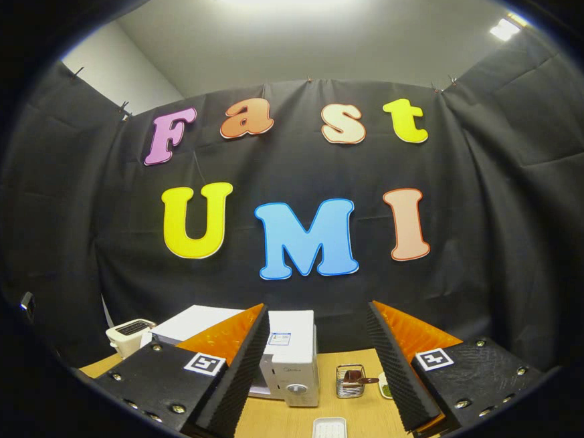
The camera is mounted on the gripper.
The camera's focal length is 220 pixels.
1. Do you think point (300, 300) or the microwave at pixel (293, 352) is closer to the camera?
The microwave at pixel (293, 352)
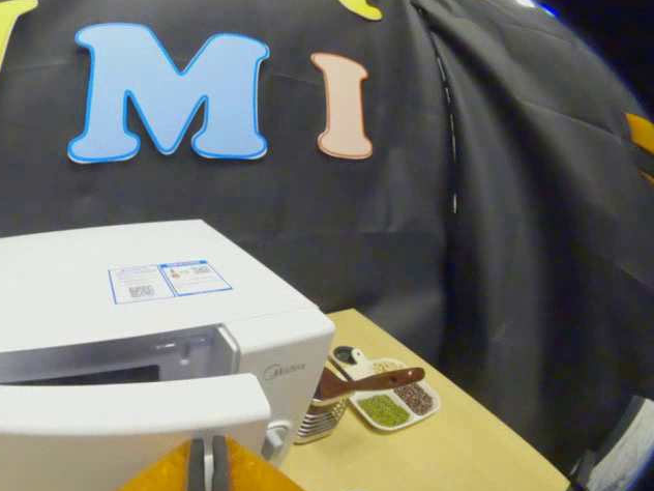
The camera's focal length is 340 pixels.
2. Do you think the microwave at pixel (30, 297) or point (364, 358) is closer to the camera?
The microwave at pixel (30, 297)
